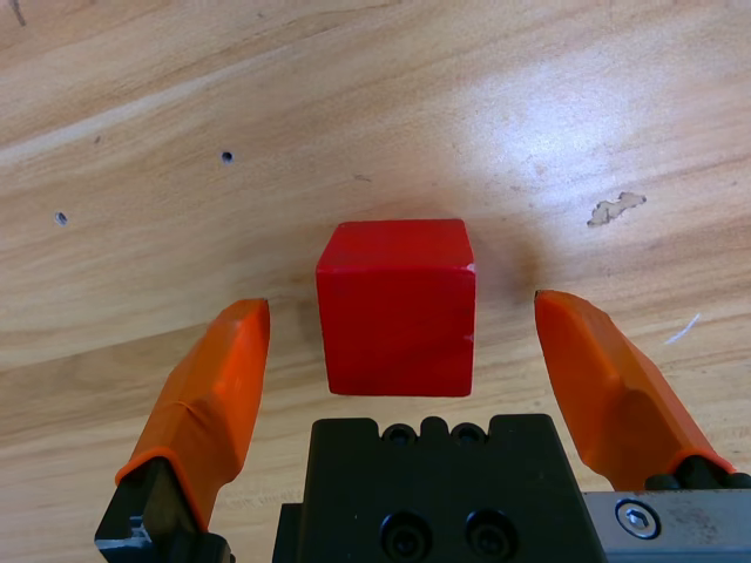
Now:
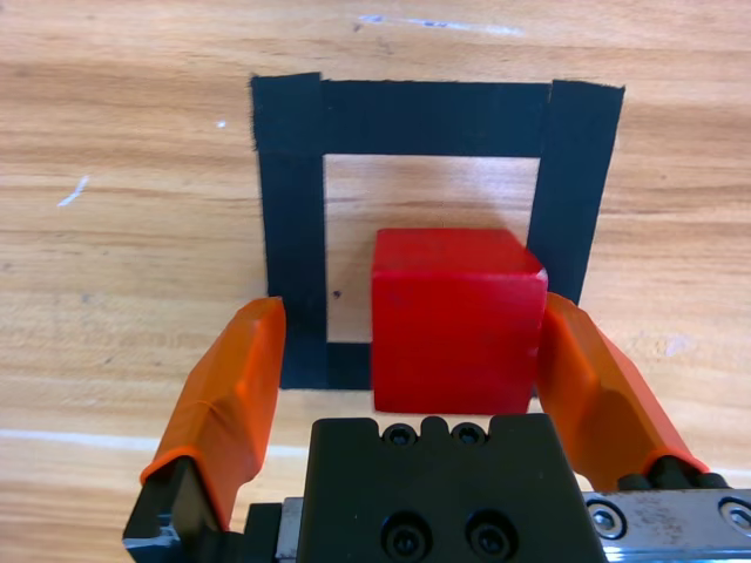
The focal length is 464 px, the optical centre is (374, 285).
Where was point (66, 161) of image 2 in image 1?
[680, 306]
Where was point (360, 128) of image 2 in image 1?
out of view
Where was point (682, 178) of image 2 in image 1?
out of view
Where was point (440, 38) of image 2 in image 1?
out of view
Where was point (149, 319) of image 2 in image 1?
[736, 417]
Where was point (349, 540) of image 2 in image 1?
on the gripper
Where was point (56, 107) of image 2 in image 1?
[681, 265]
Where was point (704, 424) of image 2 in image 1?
out of view
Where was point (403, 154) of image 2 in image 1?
out of view
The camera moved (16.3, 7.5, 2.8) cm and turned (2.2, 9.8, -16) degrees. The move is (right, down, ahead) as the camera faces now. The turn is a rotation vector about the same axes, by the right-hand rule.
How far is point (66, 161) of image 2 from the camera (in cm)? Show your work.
Same point in image 1: (680, 306)
Lens distortion: small
Corrected for the turn = (680, 306) rotated by (-2.2, -9.8, 16) degrees = (561, 387)
Parallax in x = 561 - 66 = 495 px
Pixels from centre = 561 - 374 = 187 px
Depth = (focal length * move right - pixels from centre * move ahead) / parallax = (464 * 16.3 - 187 * 2.8) / 495 = (7563.2 - 523.6) / 495 = 7039.6 / 495 = 14.2 cm
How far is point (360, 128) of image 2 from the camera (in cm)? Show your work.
Same point in image 1: out of view, so can't triangulate
Depth ≈ 13.1 cm
